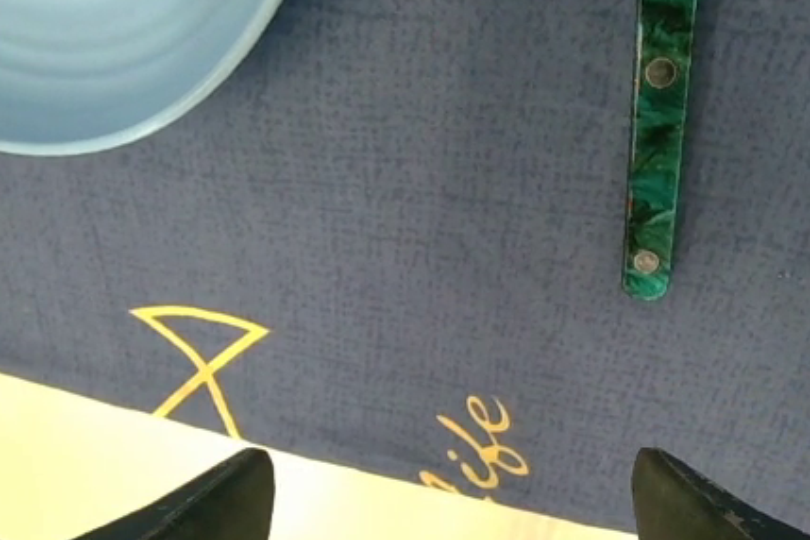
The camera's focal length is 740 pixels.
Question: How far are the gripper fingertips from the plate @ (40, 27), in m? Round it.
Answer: 0.16 m

